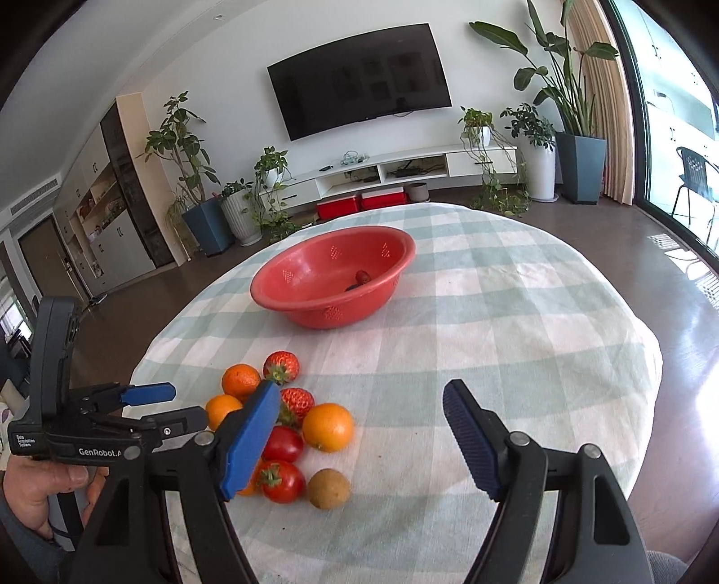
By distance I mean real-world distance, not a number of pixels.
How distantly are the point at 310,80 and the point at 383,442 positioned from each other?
2.435m

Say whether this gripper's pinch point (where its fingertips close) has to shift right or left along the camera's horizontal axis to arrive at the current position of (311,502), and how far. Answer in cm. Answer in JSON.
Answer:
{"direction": "left", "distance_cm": 3.2}

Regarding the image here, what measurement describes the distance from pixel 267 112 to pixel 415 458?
2.610 m

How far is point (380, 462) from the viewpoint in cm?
17.1

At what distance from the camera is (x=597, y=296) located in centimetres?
22.3

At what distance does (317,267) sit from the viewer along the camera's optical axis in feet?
1.283

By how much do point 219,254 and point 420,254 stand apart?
2.558 meters

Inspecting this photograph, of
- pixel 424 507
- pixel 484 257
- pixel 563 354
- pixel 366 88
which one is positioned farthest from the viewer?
pixel 366 88

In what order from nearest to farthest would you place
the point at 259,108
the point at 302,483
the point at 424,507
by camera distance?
the point at 424,507 < the point at 302,483 < the point at 259,108

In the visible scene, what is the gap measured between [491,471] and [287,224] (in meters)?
2.270

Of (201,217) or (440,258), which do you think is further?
(201,217)

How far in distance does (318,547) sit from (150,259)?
3.811 m

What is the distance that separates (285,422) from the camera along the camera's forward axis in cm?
19.9

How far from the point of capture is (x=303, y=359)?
274 mm

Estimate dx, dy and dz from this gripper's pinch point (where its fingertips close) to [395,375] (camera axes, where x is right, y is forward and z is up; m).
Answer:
(0.029, 0.100, -0.018)

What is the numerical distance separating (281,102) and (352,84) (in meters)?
0.619

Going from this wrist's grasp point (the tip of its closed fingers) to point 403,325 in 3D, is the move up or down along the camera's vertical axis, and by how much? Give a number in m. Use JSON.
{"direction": "up", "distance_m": 0.022}

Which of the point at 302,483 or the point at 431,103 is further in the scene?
the point at 431,103

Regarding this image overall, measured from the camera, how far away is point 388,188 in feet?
6.666

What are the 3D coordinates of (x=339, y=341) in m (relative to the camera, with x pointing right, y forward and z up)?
(-0.021, 0.281, -0.030)

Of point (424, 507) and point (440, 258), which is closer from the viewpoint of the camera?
point (424, 507)

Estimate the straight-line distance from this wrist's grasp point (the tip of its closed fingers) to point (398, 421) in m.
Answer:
0.084

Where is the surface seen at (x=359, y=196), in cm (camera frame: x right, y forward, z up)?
(-0.9, 214.7, 96.1)

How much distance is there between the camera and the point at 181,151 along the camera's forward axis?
6.548 feet

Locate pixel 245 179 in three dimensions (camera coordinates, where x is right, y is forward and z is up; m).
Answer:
(-1.083, 2.226, 1.251)

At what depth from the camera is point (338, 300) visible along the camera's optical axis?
23.3cm

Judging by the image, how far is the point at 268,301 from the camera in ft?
0.856
